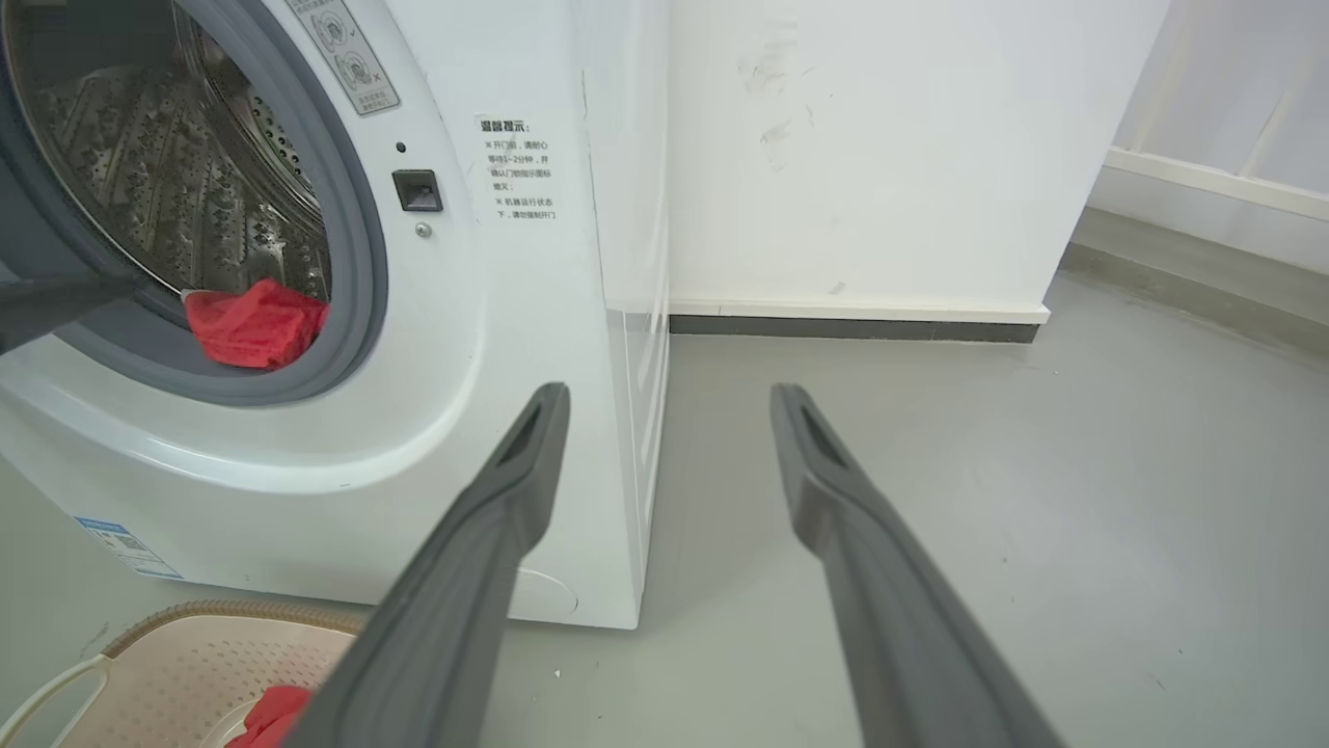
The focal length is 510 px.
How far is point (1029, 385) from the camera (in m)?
0.854
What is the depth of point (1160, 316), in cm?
100.5
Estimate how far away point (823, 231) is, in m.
0.863
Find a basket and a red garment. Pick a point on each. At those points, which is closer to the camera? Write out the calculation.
Basket: at (191, 666), depth ≈ 45.1 cm
Red garment: at (255, 328), depth ≈ 39.5 cm
Compare the depths: 39.5 < 45.1
Closer: red garment
